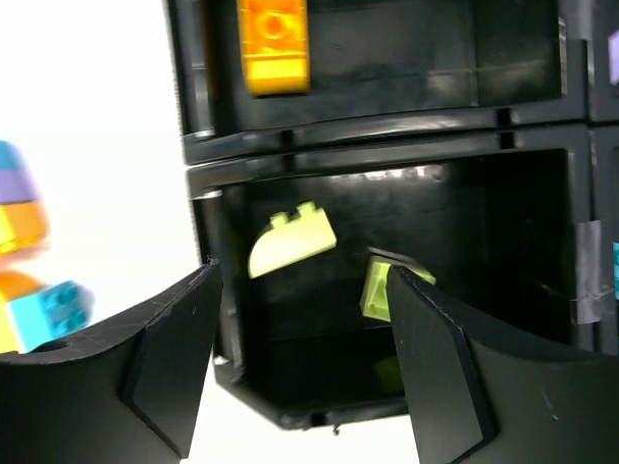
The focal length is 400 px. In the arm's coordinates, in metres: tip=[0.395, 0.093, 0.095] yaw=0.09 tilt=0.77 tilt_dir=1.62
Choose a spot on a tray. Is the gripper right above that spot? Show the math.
Tray: pixel (337, 138)
Where the gripper would land: (301, 248)
Offset right in the image ≈ 0.015 m
Offset up in the image ≈ 0.051 m
Image right, in the arm's axes = (cos(yaw), sin(yaw)) = (cos(0.09), sin(0.09)) = (0.996, 0.090)
Image up, in the arm's axes = (-sin(yaw), cos(yaw)) = (-0.090, 0.996)
Move = offset right × image right + offset up × image up = 0.015 × (0.996, 0.090) + 0.051 × (-0.090, 0.996) = (0.010, 0.052) m
Target = tip + move = (0.395, 0.093) + (0.010, 0.052) = (0.405, 0.145) m
Distance to move = √(0.010² + 0.052²) = 0.053 m
Lined up (within 0.02 m)? 0.053 ≥ 0.02, so no
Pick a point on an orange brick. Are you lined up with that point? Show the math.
Orange brick: pixel (273, 31)
Where the gripper would land: (301, 248)
Offset right in the image ≈ -0.013 m
Offset up in the image ≈ 0.113 m
Image right, in the arm's axes = (cos(yaw), sin(yaw)) = (cos(0.09), sin(0.09)) = (0.996, 0.090)
Image up, in the arm's axes = (-sin(yaw), cos(yaw)) = (-0.090, 0.996)
Move = offset right × image right + offset up × image up = -0.013 × (0.996, 0.090) + 0.113 × (-0.090, 0.996) = (-0.023, 0.111) m
Target = tip + move = (0.395, 0.093) + (-0.023, 0.111) = (0.372, 0.204) m
Distance to move = √((-0.023)² + 0.111²) = 0.113 m
Lined up (within 0.02 m)? 0.113 ≥ 0.02, so no
